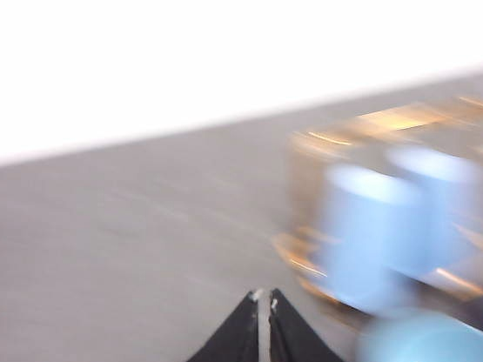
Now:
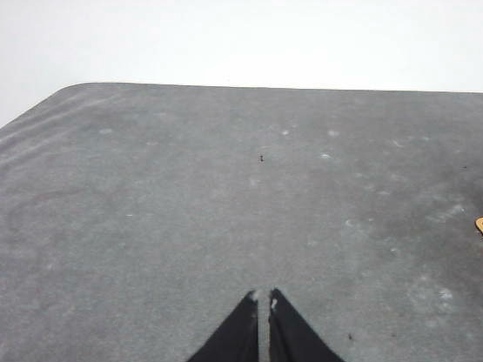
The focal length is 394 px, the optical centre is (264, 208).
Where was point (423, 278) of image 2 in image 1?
hidden
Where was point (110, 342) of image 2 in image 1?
out of view
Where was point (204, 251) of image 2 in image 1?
[83, 348]
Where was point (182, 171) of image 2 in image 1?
[44, 269]
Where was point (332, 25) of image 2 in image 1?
[150, 79]
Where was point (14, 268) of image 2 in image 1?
out of view
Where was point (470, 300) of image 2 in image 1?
hidden
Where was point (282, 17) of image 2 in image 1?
[100, 81]
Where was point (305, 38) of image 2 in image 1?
[128, 94]
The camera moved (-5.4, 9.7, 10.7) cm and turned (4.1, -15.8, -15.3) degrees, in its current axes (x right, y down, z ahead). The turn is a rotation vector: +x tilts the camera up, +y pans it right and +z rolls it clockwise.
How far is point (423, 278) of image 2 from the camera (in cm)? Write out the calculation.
Match in image 1: hidden, so can't triangulate
Estimated depth ≈ 30.4 cm
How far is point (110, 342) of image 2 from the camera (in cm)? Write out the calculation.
Match in image 1: out of view, so can't triangulate
Estimated depth ≈ 25.0 cm
